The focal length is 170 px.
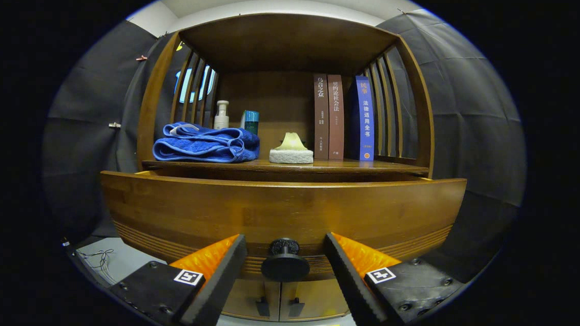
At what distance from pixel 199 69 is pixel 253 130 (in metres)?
0.303

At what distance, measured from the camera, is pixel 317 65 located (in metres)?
0.488

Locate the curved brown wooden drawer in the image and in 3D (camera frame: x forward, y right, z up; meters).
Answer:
(282,209), at (0.136, -0.007, -0.044)

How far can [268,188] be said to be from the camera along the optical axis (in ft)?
0.439

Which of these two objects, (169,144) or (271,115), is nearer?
(169,144)

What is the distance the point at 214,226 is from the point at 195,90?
0.444 metres

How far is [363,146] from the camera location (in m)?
0.394

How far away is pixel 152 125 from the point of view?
0.756 ft

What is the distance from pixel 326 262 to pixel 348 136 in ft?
1.392

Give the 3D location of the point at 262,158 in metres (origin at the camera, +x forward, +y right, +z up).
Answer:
(0.370, -0.062, 0.011)

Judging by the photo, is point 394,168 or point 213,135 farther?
point 213,135

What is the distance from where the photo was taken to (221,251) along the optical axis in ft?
0.342

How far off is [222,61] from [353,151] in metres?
0.531

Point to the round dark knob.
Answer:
[284,260]

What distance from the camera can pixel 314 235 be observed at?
138 mm

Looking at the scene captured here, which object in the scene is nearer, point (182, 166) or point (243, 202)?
point (243, 202)

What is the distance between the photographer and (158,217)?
129 millimetres

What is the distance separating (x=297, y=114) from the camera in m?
0.552

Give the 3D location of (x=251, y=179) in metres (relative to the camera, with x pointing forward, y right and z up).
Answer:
(0.229, -0.053, -0.027)
